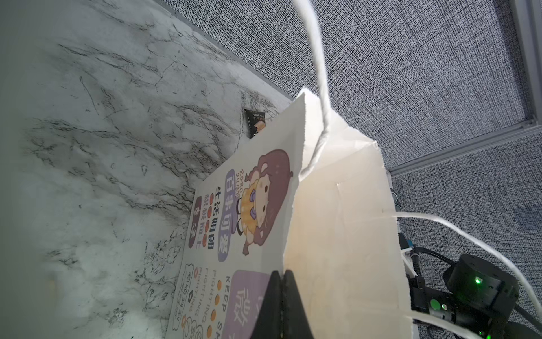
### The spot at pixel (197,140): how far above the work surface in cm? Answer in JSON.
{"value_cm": 0.0}

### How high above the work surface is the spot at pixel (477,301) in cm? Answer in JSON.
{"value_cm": 25.3}

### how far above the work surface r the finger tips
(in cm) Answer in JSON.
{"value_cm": 25.5}

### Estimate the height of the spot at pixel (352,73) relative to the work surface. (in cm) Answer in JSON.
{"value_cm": 15.4}

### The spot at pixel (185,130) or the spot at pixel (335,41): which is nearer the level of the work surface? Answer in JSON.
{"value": "spot at pixel (185,130)"}

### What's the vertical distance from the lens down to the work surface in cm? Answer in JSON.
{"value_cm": 34.1}

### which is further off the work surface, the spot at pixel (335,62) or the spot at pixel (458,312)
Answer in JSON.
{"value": "spot at pixel (458,312)"}

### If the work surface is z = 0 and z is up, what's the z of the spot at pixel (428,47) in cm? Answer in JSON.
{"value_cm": 31.3}

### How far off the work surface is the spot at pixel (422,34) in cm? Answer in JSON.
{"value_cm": 31.4}

